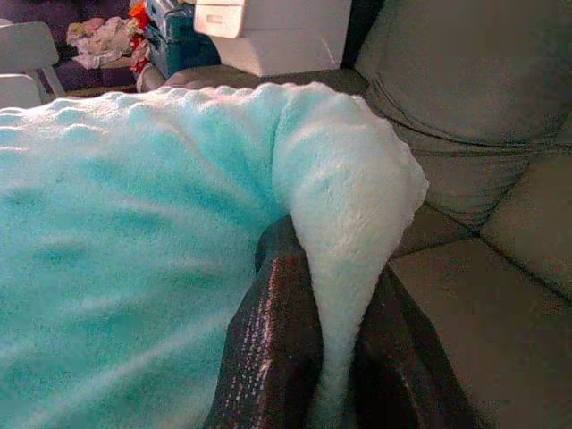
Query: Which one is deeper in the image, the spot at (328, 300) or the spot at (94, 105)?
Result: the spot at (94, 105)
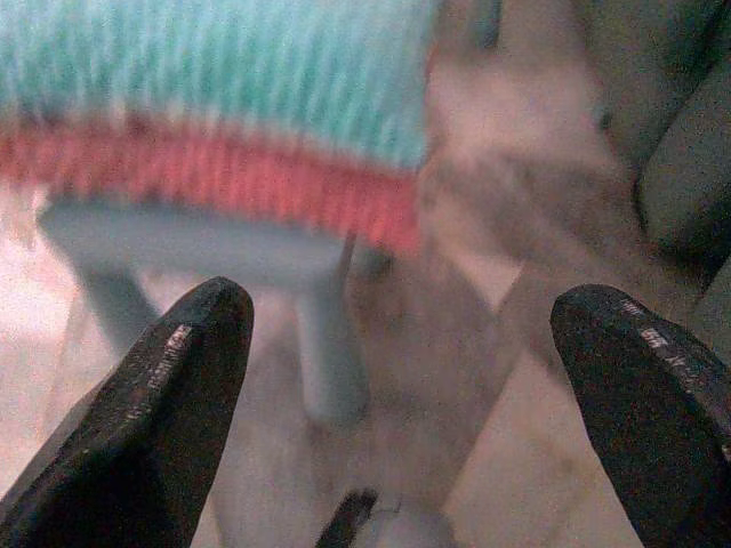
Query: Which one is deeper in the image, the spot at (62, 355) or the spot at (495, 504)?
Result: the spot at (62, 355)
